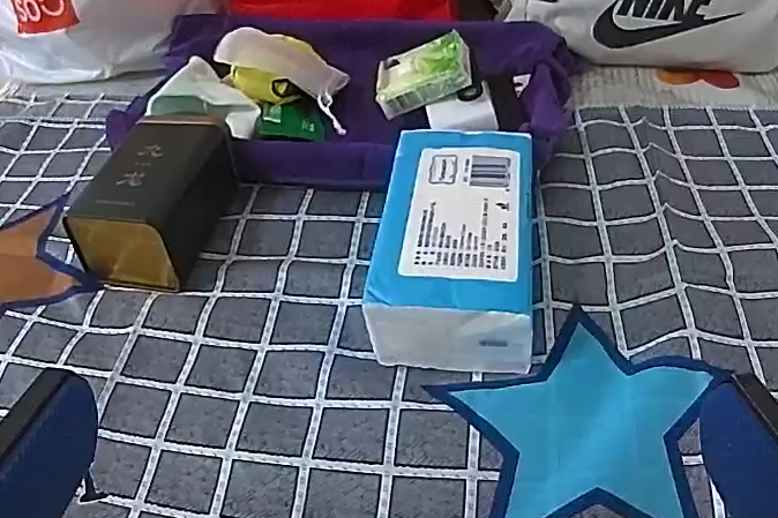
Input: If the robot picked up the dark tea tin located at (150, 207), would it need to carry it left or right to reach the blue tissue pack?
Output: right
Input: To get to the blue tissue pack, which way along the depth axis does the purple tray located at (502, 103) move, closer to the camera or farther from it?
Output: closer
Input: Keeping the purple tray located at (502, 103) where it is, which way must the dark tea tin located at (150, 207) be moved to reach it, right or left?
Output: right
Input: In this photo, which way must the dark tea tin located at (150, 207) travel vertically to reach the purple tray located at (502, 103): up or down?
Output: up
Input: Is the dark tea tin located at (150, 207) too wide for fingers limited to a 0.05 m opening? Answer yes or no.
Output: yes
